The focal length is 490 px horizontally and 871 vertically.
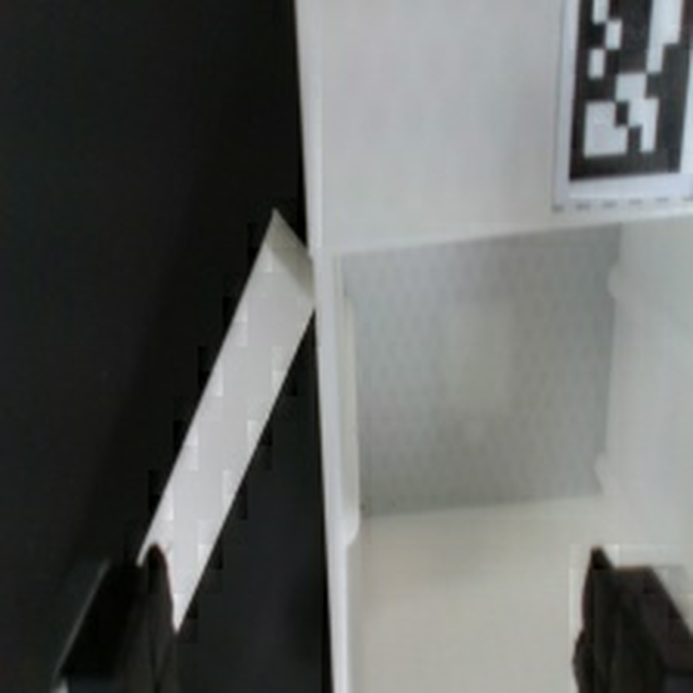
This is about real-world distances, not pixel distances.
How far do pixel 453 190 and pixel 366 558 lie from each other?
12.6 centimetres

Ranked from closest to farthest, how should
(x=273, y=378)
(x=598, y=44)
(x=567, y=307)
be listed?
(x=598, y=44) → (x=273, y=378) → (x=567, y=307)

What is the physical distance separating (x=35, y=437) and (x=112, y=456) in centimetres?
3.2

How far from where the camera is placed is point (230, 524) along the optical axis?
214 millimetres

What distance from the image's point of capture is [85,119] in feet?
0.591

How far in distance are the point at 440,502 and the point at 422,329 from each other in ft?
0.149

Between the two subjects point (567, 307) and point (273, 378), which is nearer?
point (273, 378)

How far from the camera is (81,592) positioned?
0.258 feet

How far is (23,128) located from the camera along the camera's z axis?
181mm

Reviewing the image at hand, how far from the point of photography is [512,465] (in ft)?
0.684

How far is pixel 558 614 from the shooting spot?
0.580ft

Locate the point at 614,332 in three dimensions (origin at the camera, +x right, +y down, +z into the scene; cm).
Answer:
(10.6, -0.2, 19.9)

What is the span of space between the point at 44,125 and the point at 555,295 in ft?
0.649

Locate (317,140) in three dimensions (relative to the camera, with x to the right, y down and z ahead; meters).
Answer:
(-0.006, -0.020, 0.086)

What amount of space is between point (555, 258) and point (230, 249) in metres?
0.127

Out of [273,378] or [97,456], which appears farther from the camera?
[97,456]

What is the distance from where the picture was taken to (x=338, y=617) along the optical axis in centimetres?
11.7

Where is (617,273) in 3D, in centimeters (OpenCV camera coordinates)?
(10.5, -1.5, 19.4)

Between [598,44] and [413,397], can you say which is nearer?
[598,44]

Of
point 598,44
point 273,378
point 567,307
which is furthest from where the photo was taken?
point 567,307

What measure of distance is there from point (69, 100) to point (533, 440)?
0.643ft

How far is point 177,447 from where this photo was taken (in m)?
0.206

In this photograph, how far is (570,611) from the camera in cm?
17.8
